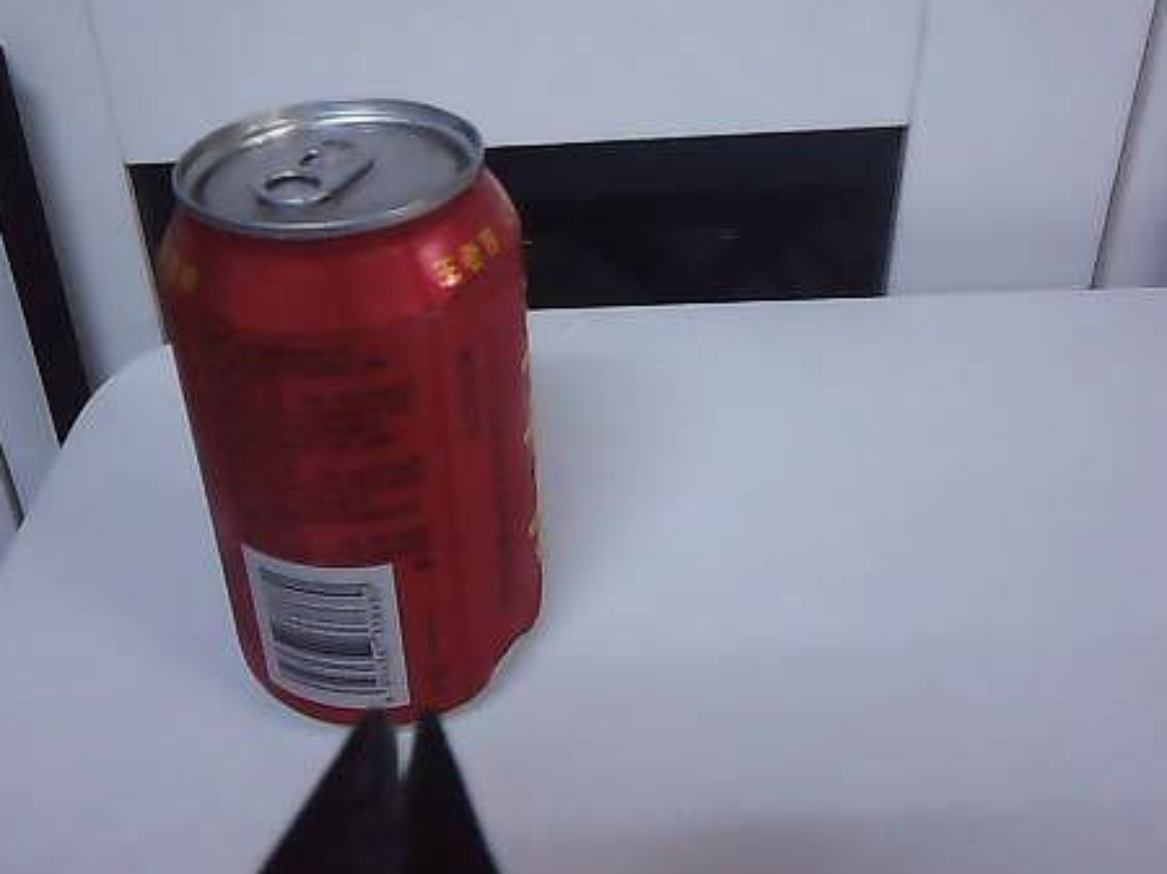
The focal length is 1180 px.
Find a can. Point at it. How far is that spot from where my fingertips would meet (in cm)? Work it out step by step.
Where the fingertips would meet: at (394, 738), depth ≈ 9.6 cm
Can: at (353, 400), depth ≈ 19.2 cm
Forward = object depth - fingertip depth = 19.2 - 9.6 = 9.6 cm
Right of the fingertips ≈ -1.6 cm
Down from the fingertips ≈ -1.7 cm
Straight-line distance = √(forward² + right² + down²) = √(9.6² + (-1.6)² + (-1.7)²) = 9.9 cm
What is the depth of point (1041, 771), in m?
0.215
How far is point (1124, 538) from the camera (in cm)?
26.7
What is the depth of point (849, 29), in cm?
35.8
